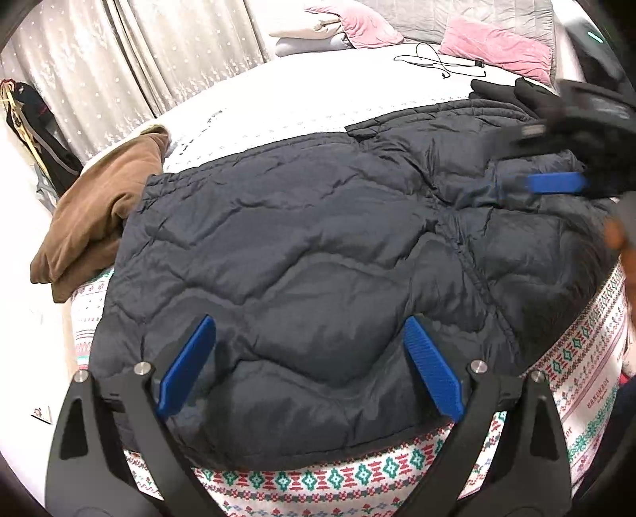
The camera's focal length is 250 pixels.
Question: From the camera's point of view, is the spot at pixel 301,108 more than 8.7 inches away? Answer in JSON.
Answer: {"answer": true}

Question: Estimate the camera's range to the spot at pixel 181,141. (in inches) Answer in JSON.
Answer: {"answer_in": 21.2}

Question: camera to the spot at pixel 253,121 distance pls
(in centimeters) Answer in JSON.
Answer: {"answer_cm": 48.7}

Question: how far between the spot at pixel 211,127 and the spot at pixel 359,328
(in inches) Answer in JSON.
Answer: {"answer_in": 24.9}

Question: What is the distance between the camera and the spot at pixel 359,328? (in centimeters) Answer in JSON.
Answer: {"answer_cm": 11.0}

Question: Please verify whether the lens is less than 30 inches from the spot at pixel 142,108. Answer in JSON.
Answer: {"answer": false}

